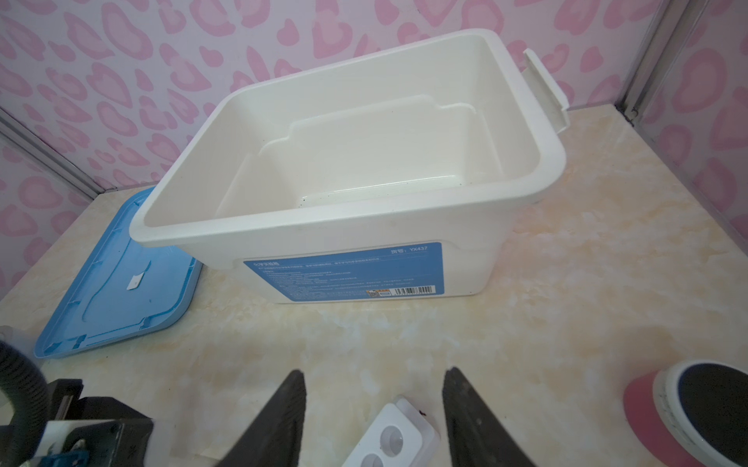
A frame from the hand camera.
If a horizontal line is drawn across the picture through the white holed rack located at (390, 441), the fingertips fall above it.
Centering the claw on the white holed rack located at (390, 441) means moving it 1.5 cm to the right and 13.0 cm down.
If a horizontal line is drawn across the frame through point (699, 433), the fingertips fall above it.
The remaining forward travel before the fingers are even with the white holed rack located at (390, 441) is 4.8 cm.
